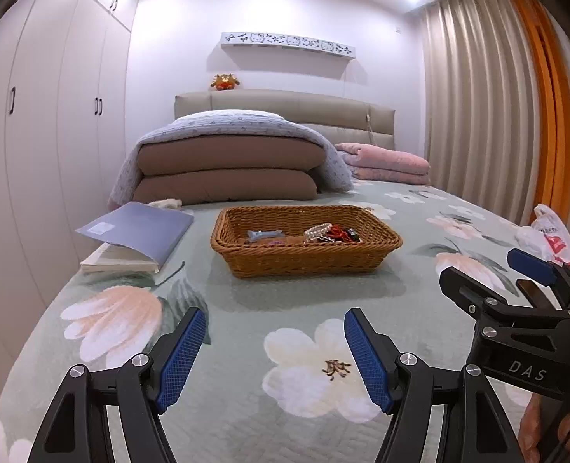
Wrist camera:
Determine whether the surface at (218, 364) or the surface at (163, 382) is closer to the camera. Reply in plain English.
Looks like the surface at (163, 382).
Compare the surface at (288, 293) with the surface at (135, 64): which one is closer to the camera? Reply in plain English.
The surface at (288, 293) is nearer.
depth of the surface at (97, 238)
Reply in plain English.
Approximately 31.9 cm.
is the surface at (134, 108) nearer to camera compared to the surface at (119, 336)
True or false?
False.
